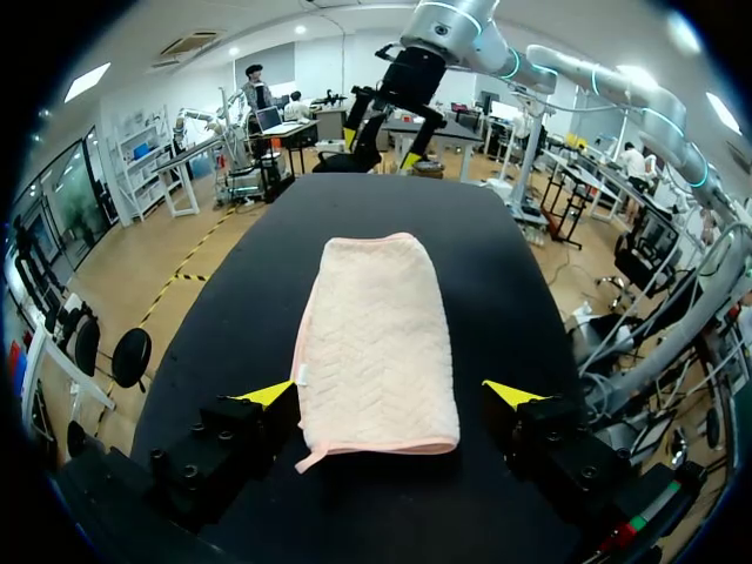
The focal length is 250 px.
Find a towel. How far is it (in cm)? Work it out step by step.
Location: (376, 348)
Edges: (294, 358), (449, 340)
Size in pixels = √((449 - 294)² + (358 - 340)²) = 156 px
Physical size ≈ 20.1 cm
Depth = focal length · physical size / size in pixels = 250 · 20.1 / 156 = 32.2 cm
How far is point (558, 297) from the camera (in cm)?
142.0
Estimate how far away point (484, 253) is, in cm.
48.7
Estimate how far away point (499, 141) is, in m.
3.035
